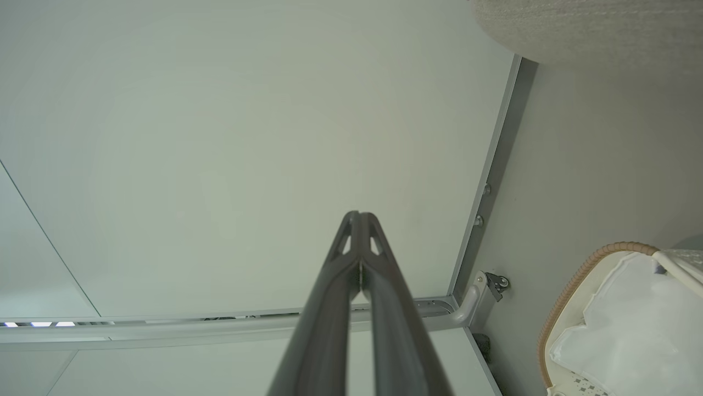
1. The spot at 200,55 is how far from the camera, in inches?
20.4 inches
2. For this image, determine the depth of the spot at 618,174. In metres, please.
0.435 metres
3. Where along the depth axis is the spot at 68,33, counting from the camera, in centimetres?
46.9 centimetres
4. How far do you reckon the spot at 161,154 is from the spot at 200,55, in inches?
9.3 inches
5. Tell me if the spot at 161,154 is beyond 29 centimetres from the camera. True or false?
true
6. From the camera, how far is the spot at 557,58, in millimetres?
239 millimetres
